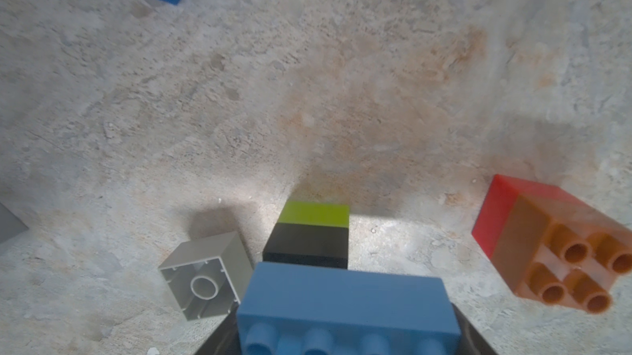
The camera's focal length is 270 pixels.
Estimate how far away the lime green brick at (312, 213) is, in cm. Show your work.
True size ≈ 3.2 cm
Opposite edges: (281, 211), (349, 216)
Size in the image = √((349 − 281)² + (216 − 211)²) = 68 px
Depth = focal length × true size / size in the image = 270 × 3.2 / 68 = 12.7 cm
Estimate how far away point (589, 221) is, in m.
0.093
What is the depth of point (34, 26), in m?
0.118
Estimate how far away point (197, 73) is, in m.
0.121
